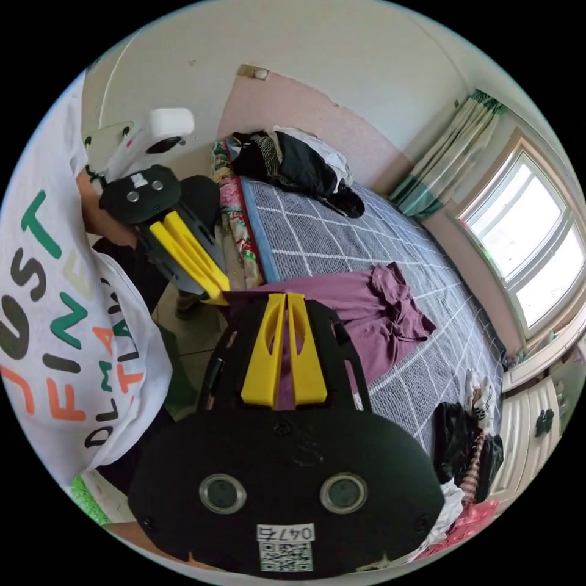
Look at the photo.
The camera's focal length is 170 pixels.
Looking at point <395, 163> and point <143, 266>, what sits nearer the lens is point <143, 266>.
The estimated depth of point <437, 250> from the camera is 151.2 cm.
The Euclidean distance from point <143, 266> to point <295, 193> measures 63.0 cm.
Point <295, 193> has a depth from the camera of 66.4 cm.
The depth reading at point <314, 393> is 6.0 cm.
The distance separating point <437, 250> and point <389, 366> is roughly 193.4 cm.
